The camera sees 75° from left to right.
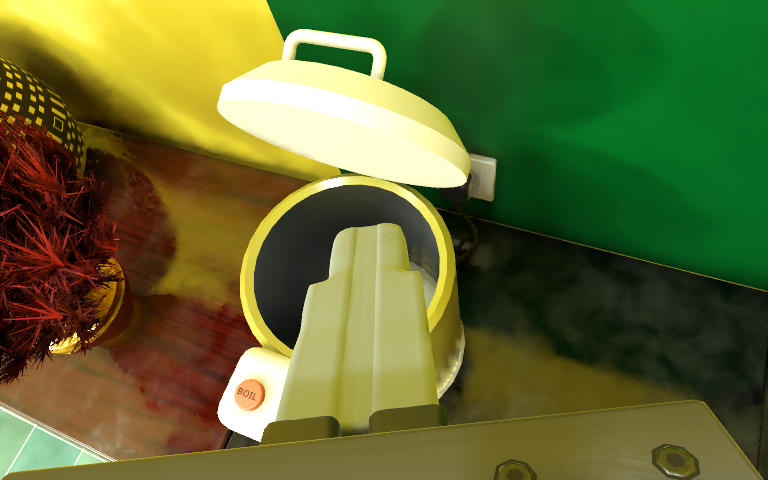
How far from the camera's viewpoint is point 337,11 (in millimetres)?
436

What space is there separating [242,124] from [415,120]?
0.146 m

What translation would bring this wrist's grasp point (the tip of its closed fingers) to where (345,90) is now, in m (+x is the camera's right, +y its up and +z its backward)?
(-0.018, 0.088, -0.113)

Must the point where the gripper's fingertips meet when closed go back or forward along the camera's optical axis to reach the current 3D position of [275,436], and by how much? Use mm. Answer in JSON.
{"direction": "back", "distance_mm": 75}

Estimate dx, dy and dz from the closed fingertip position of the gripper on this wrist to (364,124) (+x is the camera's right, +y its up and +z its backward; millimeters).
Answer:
(-8, 69, -110)

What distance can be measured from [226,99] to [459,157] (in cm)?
14.3

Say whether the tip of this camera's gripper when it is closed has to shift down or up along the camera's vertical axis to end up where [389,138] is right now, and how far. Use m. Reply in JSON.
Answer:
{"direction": "up", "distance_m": 0.064}

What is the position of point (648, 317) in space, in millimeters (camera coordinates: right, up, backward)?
(315, -92, -592)

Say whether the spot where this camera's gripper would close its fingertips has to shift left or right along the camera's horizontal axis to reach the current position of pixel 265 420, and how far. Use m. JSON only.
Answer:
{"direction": "left", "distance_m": 0.081}

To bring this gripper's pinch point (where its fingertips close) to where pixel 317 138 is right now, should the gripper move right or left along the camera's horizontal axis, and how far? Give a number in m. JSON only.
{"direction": "left", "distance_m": 0.042}

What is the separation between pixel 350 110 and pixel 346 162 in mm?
136

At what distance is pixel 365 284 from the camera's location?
0.387 feet

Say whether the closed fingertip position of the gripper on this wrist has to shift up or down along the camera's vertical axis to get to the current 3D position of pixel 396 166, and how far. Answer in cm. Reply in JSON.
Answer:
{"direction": "up", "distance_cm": 6.0}

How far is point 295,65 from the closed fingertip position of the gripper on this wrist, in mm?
175

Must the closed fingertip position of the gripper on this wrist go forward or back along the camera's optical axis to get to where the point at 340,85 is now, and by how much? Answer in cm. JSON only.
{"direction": "forward", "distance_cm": 11.5}

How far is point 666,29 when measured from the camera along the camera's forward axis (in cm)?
34.0

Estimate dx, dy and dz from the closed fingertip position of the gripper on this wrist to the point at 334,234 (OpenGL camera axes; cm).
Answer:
(-4.9, 1.4, -36.2)

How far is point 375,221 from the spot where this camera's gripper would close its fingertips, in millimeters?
350

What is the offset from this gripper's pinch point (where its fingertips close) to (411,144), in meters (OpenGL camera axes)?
(0.018, 0.061, -0.124)

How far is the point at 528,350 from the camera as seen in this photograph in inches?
23.53
